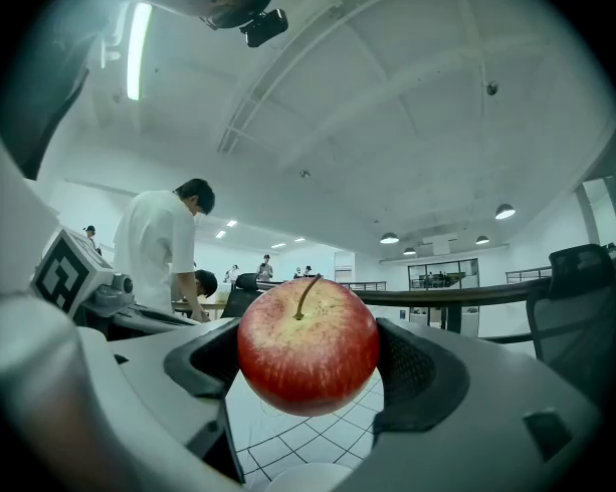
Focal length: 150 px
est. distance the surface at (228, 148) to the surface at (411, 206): 16.6 ft
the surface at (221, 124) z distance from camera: 6.4 ft
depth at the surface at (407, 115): 6.0 ft
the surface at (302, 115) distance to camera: 6.8 ft
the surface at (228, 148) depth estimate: 8.1 ft
